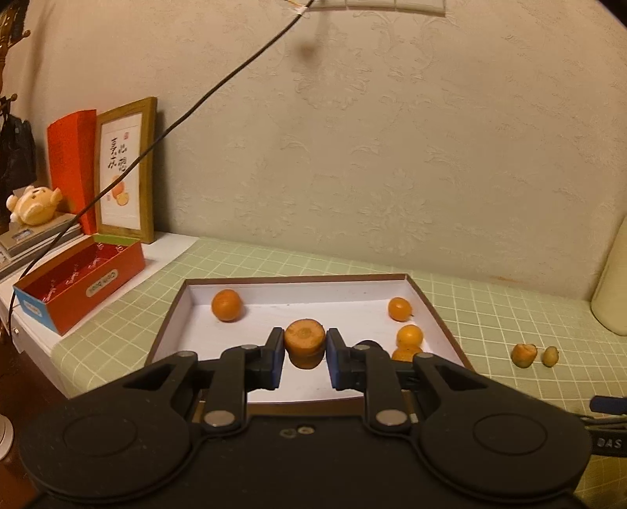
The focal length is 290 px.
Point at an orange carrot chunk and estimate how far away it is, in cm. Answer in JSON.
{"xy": [305, 347], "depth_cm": 13.6}
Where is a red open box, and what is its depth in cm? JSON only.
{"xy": [78, 282], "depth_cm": 35.2}
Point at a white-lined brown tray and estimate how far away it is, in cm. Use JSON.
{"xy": [430, 309], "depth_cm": 35.6}
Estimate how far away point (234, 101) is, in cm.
51.0
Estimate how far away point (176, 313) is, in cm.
35.1
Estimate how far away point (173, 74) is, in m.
0.511
